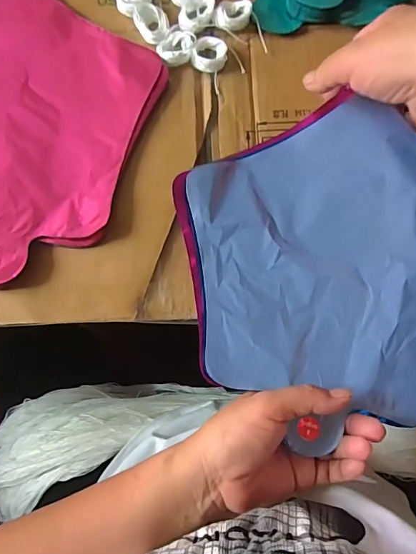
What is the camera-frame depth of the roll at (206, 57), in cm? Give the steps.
Edge pixels: (209, 35), (209, 73)
Real size parallel to the image plane: about 3.1 cm
Apparent size = 73 - 35 = 38 px
Focal length: about 430 px
Depth = focal length * real size / apparent size = 430 * 3.1 / 38 = 35.1 cm
